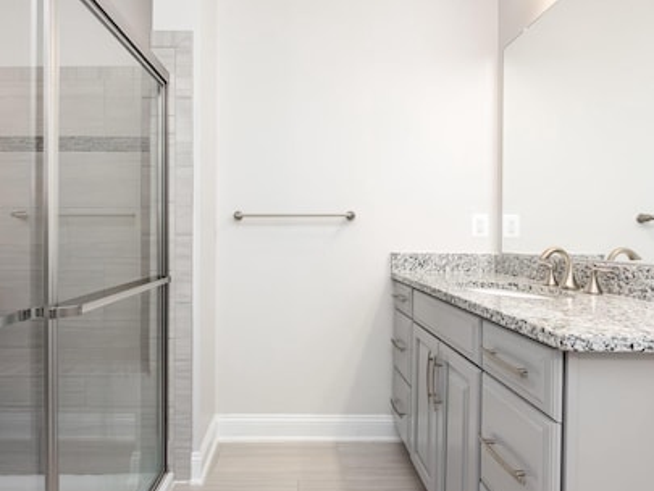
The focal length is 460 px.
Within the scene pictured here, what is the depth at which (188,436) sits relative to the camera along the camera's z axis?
1.79 m

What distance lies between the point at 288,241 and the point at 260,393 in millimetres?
756

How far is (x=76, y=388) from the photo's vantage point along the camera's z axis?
109cm

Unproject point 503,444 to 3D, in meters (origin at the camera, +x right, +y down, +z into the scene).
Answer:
(0.39, 0.45, 1.06)

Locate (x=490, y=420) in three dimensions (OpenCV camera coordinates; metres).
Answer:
(0.39, 0.42, 1.13)

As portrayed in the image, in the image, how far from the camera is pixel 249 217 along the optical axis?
86.3 inches

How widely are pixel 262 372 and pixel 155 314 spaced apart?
0.73 metres

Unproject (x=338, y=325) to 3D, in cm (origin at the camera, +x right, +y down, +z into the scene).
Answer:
(5, 39, 226)

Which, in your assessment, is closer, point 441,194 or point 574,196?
point 574,196

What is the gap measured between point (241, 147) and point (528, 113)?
1.30 m

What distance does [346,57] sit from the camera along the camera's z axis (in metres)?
2.23

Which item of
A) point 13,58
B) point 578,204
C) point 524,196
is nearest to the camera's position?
point 13,58

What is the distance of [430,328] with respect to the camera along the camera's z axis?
164 centimetres

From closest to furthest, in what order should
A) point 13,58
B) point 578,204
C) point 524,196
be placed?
point 13,58, point 578,204, point 524,196

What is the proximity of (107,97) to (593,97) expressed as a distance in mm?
1549

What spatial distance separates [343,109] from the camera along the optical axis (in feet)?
7.32

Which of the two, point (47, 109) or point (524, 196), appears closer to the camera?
point (47, 109)

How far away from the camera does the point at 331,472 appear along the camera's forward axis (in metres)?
1.93

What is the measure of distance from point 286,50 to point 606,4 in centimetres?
130

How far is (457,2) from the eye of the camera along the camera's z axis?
89.3 inches

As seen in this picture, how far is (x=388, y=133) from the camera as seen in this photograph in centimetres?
225

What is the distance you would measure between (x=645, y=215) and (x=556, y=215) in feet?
1.54

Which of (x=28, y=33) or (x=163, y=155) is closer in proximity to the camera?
(x=28, y=33)
